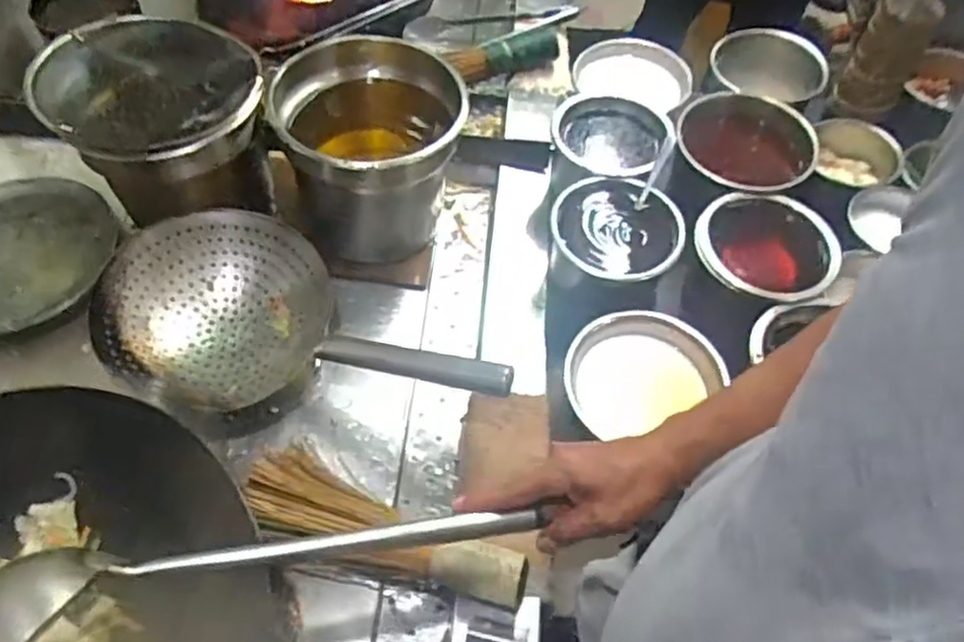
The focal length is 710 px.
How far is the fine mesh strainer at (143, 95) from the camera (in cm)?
83.9
